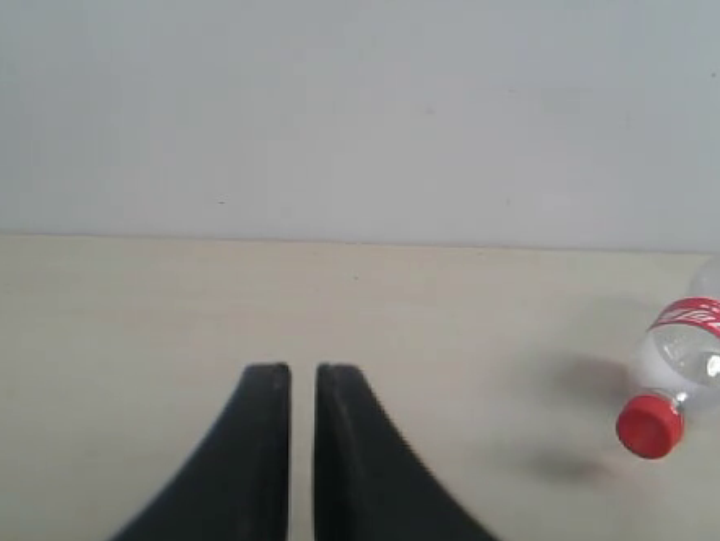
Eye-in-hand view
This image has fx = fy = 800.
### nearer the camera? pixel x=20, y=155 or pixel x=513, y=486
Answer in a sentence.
I'd say pixel x=513, y=486.

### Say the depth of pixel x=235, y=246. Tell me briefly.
69.4 cm, roughly.

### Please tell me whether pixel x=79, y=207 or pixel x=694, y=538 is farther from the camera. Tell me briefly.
Farther: pixel x=79, y=207

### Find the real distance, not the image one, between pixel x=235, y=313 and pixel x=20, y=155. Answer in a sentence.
It's about 23.1 cm.

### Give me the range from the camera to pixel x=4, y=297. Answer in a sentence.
It's 58.8 cm away.

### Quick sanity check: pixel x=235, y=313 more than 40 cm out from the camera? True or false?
True.

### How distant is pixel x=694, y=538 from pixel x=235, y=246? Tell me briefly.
Close to 41.0 cm.

